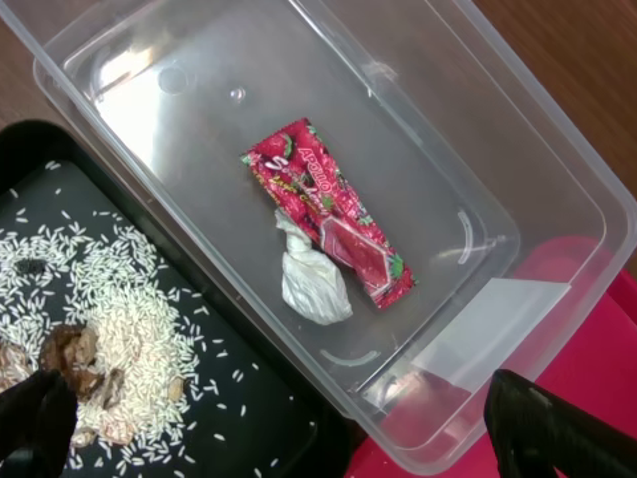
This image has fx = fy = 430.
The actual distance between pixel (226,117) and pixel (453,450) is close to 236 mm.
Straight-line distance, pixel (546,387) to pixel (272,260): 222 mm.
Seen from the camera, pixel (226,117) lies at a depth of 292 mm.
The depth at pixel (304,124) is 290 mm.
Comparing pixel (357,454) with pixel (453,450), the object at greater depth is pixel (357,454).
The actual distance between pixel (304,124) and pixel (244,353) is close to 156 mm.
